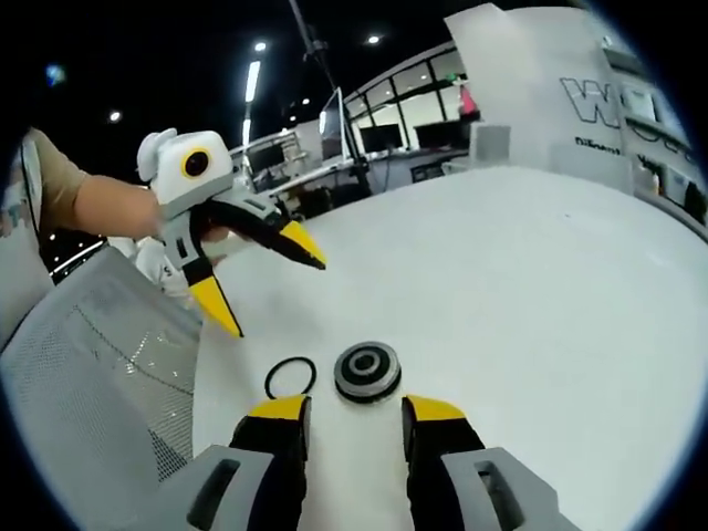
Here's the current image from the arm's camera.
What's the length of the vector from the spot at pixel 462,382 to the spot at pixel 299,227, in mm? 172 mm.
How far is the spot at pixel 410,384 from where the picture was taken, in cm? 13.9 cm.
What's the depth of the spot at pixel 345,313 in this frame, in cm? 21.9 cm.
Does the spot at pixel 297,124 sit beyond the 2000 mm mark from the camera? Yes.
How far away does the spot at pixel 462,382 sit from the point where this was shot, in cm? 12.9 cm.
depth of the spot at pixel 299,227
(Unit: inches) 7.5 in.
